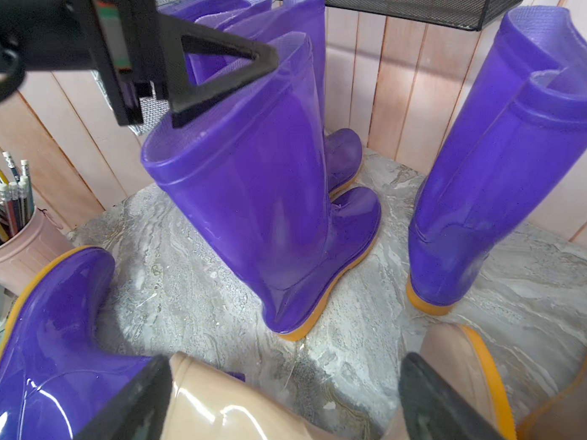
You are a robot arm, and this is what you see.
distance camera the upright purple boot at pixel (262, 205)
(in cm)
21.0 centimeters
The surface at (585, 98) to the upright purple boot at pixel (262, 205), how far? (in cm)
18.7 centimeters
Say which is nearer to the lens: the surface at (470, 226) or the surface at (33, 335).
The surface at (470, 226)
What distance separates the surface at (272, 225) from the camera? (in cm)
22.9 centimeters
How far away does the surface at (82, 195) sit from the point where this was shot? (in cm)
54.3 centimeters
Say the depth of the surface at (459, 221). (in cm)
24.5 centimeters
